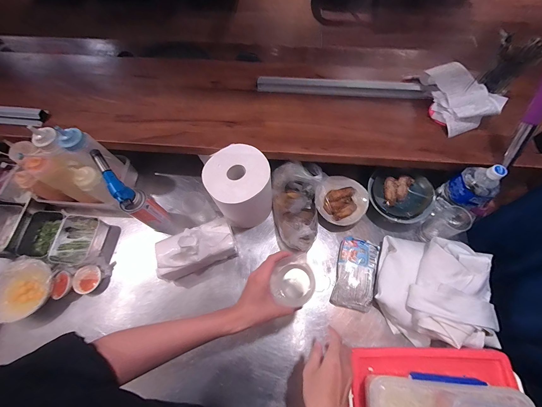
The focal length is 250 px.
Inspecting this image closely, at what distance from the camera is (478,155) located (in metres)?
0.604

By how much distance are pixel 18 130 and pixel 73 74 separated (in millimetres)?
270

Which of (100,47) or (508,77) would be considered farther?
(100,47)

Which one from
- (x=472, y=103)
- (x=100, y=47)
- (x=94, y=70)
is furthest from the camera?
(x=100, y=47)

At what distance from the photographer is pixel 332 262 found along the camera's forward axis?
691 millimetres

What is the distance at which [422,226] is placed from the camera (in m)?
0.698

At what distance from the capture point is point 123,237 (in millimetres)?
743

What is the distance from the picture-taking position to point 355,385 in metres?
0.466

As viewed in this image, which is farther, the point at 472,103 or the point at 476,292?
the point at 472,103

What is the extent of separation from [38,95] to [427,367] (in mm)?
1337

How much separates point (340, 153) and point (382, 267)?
31.4 centimetres

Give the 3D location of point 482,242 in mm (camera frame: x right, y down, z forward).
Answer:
(616, 113, 717)

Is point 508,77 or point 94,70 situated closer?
point 508,77

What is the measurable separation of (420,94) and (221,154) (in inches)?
21.88

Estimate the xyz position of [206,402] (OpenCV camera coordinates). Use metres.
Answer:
(-0.149, 0.460, 0.568)

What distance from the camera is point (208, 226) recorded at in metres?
0.657

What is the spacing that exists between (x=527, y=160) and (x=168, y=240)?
35.71 inches

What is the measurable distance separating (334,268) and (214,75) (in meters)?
0.642

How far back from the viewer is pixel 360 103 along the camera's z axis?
2.199 ft

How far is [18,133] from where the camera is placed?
2.308 feet

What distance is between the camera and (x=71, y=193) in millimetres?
730

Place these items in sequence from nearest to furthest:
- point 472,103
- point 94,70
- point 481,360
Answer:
point 481,360, point 472,103, point 94,70

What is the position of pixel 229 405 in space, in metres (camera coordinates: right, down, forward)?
(-0.096, 0.464, 0.564)
